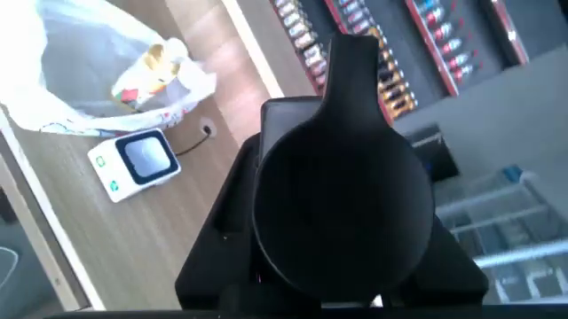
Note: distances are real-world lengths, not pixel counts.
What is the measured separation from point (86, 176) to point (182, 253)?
21.3 centimetres

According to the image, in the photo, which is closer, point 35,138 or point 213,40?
point 35,138

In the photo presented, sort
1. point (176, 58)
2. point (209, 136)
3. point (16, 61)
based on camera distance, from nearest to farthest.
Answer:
point (16, 61) < point (176, 58) < point (209, 136)

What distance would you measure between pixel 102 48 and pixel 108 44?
0.014 m

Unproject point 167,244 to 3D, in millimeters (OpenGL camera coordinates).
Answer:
(-207, -158, -521)

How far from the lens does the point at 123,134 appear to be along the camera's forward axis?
0.490 m

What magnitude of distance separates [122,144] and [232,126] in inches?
12.90

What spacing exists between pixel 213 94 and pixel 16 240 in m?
0.736

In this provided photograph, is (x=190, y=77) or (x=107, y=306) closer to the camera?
(x=107, y=306)

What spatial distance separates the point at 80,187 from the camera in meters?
0.439

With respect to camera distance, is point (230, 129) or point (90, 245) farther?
point (230, 129)

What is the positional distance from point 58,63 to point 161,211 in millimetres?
303

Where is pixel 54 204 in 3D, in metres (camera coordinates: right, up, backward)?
(-0.321, -0.066, -0.404)

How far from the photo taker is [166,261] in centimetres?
50.8

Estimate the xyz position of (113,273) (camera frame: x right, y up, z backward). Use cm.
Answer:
(-25.6, -17.7, -43.4)

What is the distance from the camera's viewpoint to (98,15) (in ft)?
1.646

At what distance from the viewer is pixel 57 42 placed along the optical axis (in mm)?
481

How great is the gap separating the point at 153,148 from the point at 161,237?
6.38 inches

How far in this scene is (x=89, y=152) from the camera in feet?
1.488

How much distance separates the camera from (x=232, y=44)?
0.699 metres

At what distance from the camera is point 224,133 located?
76.1 centimetres

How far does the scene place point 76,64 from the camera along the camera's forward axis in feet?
1.646

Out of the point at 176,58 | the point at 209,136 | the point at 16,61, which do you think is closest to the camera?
the point at 16,61
